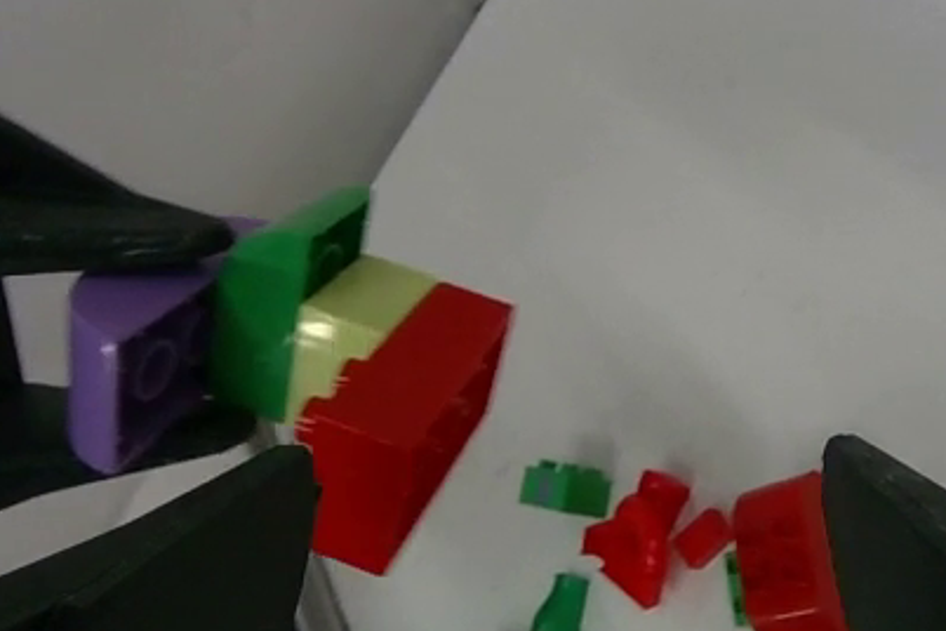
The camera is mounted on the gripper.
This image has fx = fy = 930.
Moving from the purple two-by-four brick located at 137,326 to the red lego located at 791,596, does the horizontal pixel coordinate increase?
yes

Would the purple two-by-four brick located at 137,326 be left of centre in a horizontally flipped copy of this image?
no

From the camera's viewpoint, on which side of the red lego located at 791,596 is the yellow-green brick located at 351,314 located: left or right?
left

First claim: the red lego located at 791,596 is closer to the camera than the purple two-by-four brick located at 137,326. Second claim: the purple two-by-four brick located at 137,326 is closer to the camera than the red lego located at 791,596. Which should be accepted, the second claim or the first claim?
the second claim

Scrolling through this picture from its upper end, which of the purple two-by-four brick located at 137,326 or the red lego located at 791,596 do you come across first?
the purple two-by-four brick

